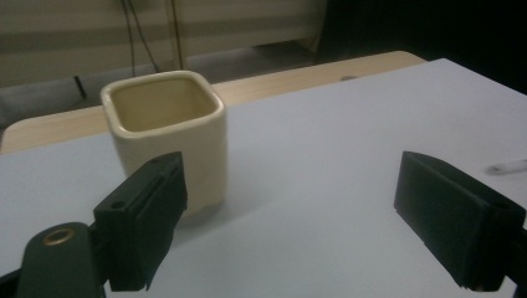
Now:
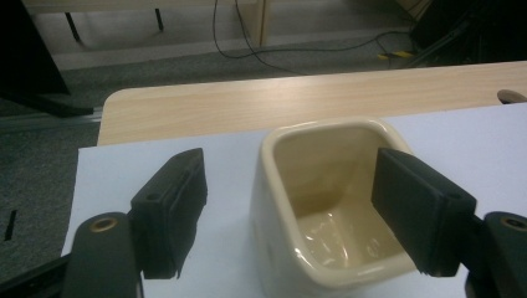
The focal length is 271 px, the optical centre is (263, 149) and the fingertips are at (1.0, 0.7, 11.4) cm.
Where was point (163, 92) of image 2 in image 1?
[62, 116]
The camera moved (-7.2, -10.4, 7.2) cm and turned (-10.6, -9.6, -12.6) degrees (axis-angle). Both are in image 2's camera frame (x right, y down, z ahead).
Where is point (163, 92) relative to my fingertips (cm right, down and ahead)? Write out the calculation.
Match in image 1: (62, 116)
Lens distortion: small
With the camera's turn undone = (62, 116) rotated by (10.6, 9.6, 12.6) degrees = (133, 33)
Shift in y = 33 - 92 = -59 px
Pixels from centre = 33 - 149 = -116 px
Depth = (focal length * move down - pixels from centre * move ahead) / shift = (271 * (-10.4) - (-116) * 7.2) / (-59) = (-2818.4 - (-835.2)) / (-59) = -1983.2 / (-59) = 33.6 cm
Right of the camera = (x - centre x) * depth / focal length = (163 - 263) * 33.6 / 271 = -12.4 cm
Down from the camera = (y - centre y) * depth / focal length = (92 - 149) * 33.6 / 271 = -7.1 cm
From the fingertips = (right, down, depth) - fingertips = (-12.4, -7.1, 33.6) - (1.0, 0.7, 11.4) = (-13.4, -7.8, 22.2) cm
Is that point where the fingertips would close? no
